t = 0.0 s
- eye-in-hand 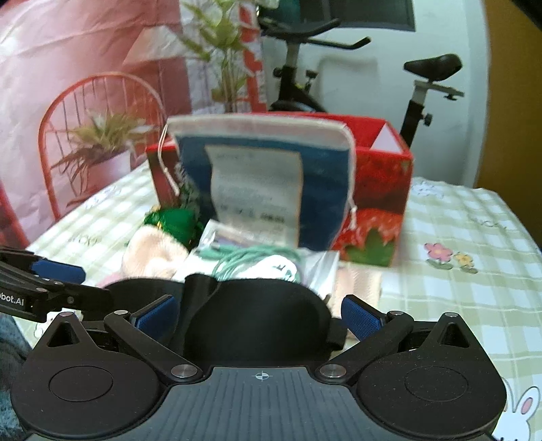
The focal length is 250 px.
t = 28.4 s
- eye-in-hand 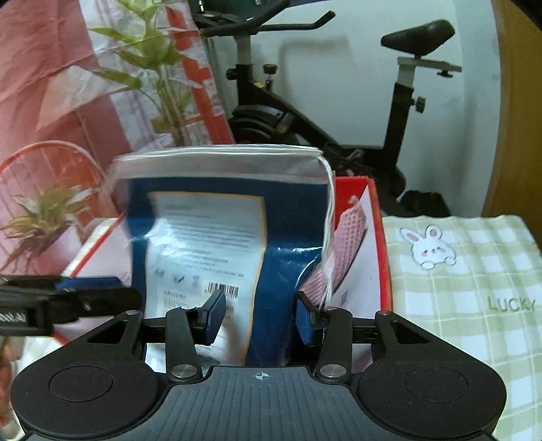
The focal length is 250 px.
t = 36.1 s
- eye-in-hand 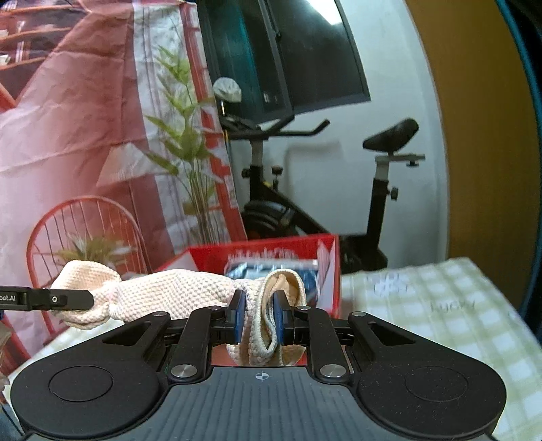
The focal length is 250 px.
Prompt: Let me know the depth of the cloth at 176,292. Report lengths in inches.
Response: 6.4 in

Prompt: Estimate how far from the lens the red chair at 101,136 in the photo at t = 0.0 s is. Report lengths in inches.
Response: 21.8 in

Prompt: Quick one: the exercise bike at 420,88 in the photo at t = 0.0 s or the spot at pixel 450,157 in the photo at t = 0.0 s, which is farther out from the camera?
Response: the spot at pixel 450,157 in the photo at t = 0.0 s

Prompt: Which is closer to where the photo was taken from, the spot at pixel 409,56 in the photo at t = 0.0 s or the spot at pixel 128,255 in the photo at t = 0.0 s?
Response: the spot at pixel 128,255 in the photo at t = 0.0 s

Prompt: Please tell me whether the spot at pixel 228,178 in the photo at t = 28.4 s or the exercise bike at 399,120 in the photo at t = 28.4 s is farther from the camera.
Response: the exercise bike at 399,120 in the photo at t = 28.4 s

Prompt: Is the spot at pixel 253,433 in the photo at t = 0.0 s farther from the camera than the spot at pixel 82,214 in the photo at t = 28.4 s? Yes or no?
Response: no

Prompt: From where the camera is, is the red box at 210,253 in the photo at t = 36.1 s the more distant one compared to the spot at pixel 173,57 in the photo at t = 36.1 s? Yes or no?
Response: no

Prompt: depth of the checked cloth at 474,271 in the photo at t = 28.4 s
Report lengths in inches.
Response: 9.5 in

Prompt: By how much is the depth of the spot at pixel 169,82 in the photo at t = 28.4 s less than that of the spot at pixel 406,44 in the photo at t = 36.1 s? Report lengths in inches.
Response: 5.0 in

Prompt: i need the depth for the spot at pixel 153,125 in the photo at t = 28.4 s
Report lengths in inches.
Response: 26.0 in

